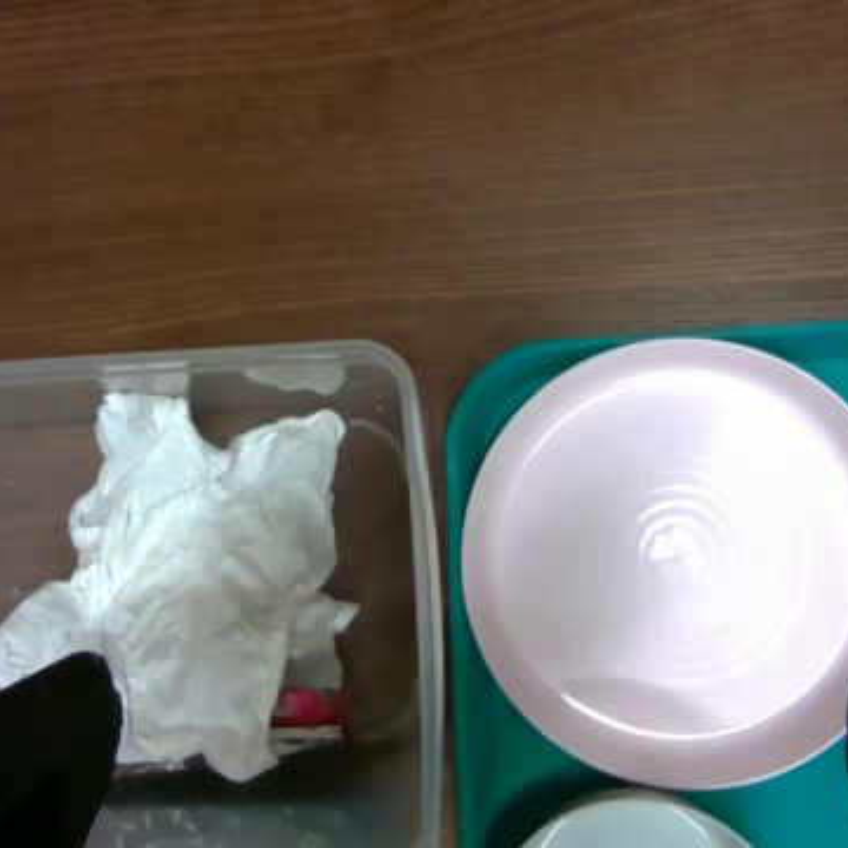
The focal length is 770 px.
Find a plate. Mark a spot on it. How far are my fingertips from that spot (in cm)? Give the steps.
Where the fingertips would meet: at (480, 697), depth ≈ 9.5 cm
Plate: at (689, 554), depth ≈ 33.7 cm
Forward = object depth - fingertip depth = 33.7 - 9.5 = 24.2 cm
Right of the fingertips ≈ 9.0 cm
Down from the fingertips ≈ 2.3 cm
Straight-line distance = √(forward² + right² + down²) = √(24.2² + 9.0² + 2.3²) = 25.9 cm
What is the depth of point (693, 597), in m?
0.34
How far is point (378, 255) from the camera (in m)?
0.37
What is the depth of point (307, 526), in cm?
33.9
